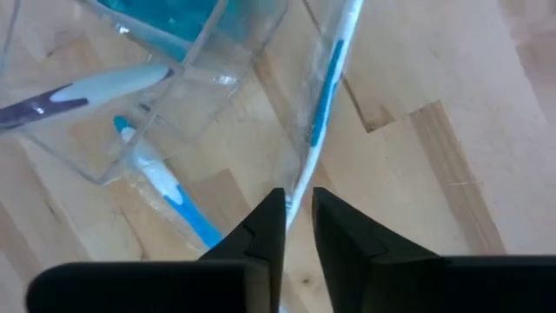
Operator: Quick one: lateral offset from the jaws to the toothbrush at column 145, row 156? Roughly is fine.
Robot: left: 10 centimetres
